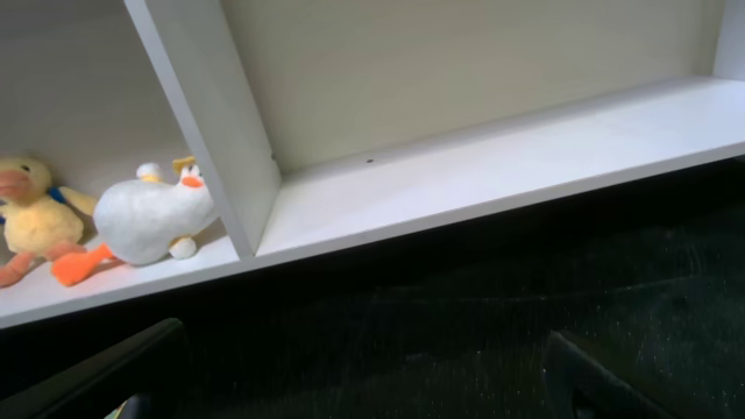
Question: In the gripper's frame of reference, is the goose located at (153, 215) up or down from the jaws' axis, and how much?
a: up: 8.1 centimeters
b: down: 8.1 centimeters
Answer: b: down: 8.1 centimeters

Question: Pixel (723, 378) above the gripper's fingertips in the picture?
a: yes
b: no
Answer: b: no

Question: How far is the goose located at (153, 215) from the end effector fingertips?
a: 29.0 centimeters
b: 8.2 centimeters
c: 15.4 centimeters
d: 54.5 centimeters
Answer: a: 29.0 centimeters

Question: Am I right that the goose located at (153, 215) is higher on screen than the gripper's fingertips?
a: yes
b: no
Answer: a: yes

